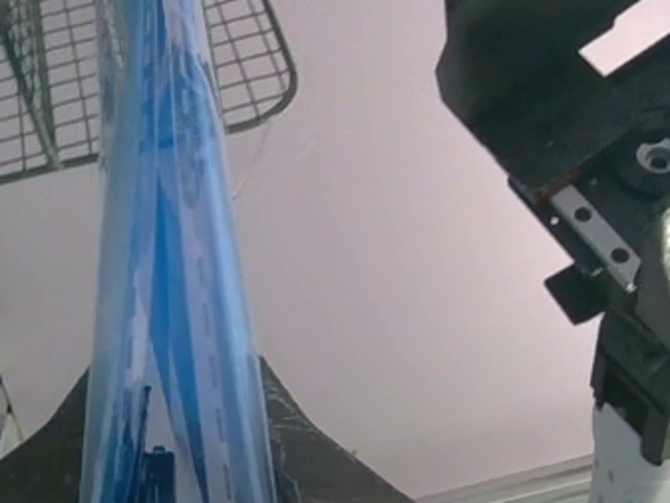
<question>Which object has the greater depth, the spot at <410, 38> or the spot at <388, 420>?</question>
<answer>spot at <388, 420></answer>
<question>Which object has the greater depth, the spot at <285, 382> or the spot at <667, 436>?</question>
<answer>spot at <285, 382></answer>
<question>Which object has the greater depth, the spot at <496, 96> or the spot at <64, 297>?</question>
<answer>spot at <64, 297></answer>
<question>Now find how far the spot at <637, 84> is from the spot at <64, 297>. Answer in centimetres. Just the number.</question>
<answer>50.4</answer>
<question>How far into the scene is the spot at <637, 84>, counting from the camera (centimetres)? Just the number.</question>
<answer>34.2</answer>
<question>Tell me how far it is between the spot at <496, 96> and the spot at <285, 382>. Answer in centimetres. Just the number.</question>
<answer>49.5</answer>
